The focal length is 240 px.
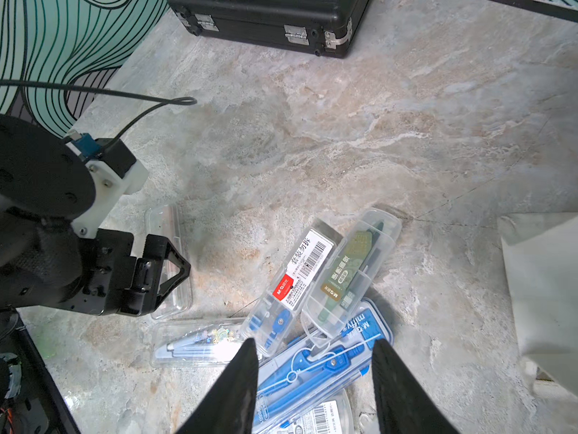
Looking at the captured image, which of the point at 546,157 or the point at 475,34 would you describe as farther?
the point at 475,34

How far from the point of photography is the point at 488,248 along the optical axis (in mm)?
230

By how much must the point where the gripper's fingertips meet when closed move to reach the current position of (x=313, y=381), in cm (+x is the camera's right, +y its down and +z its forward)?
(1.5, 9.4, 13.3)

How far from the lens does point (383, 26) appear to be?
0.33 m

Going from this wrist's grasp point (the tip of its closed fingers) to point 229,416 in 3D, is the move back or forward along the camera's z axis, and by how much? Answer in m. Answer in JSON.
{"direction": "back", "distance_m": 0.027}

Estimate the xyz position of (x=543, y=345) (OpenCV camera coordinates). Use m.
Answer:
(0.220, 0.104, 0.193)

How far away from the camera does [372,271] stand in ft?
0.78

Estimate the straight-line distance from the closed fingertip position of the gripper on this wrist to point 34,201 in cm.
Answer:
16.1

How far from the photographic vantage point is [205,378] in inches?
11.17

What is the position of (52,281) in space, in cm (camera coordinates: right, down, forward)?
(-16.1, 4.1, 18.1)

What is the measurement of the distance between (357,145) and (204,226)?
22.0cm

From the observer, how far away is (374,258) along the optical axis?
23.9cm

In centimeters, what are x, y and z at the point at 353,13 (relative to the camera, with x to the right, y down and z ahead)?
(8.2, -24.0, 30.0)

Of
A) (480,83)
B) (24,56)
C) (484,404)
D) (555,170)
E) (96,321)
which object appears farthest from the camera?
(24,56)

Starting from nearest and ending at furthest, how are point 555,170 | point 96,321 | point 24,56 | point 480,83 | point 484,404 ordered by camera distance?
point 484,404 < point 555,170 < point 480,83 < point 96,321 < point 24,56

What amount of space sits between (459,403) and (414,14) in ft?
1.43

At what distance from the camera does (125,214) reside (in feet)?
1.25

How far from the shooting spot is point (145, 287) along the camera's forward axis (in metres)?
0.23

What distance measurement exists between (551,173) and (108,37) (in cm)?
71.8

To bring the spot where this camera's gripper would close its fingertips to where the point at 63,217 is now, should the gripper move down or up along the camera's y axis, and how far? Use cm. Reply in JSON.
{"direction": "up", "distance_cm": 5.0}

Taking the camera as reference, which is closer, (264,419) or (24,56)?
(264,419)

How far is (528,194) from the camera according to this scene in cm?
23.0

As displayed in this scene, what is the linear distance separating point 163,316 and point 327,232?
0.743 feet

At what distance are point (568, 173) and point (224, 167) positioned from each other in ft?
1.29

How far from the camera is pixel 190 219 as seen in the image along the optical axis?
339mm

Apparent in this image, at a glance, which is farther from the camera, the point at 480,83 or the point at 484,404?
the point at 480,83

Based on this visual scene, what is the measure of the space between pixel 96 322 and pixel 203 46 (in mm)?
429
